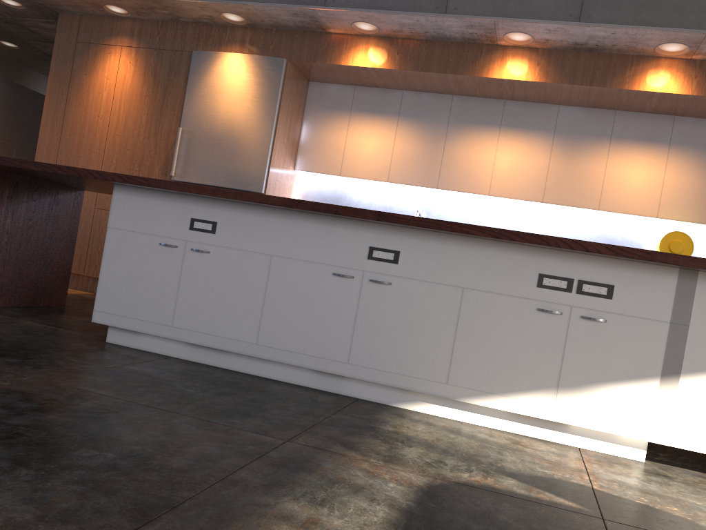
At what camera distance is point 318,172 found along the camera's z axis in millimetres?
6033

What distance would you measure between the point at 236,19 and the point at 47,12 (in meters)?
2.22

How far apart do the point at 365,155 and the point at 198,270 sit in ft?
9.66

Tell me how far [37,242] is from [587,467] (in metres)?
3.94

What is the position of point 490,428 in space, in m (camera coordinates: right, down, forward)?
(0.55, 0.74, 3.01)

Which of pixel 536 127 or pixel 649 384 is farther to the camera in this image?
pixel 536 127

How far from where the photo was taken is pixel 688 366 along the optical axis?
109 inches

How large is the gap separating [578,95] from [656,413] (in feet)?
10.7

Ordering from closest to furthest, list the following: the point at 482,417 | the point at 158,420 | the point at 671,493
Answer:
1. the point at 158,420
2. the point at 671,493
3. the point at 482,417

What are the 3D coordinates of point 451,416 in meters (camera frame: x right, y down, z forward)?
(0.37, 0.69, 3.06)

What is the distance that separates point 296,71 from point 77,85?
88.7 inches

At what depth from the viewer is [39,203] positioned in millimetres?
4349

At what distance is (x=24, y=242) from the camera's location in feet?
14.0

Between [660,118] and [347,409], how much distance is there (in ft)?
13.4

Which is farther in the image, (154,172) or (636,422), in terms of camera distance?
(154,172)

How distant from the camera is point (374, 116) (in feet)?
19.4

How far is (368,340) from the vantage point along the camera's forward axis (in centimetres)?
311

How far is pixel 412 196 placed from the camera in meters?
6.04

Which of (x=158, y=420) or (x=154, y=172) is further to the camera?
(x=154, y=172)

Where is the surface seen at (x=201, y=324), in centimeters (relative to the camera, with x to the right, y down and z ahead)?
(-97, 25, 334)

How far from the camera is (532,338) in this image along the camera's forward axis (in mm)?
2922

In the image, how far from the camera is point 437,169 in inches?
227

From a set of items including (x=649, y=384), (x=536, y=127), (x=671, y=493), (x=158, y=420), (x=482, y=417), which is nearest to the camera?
(x=158, y=420)
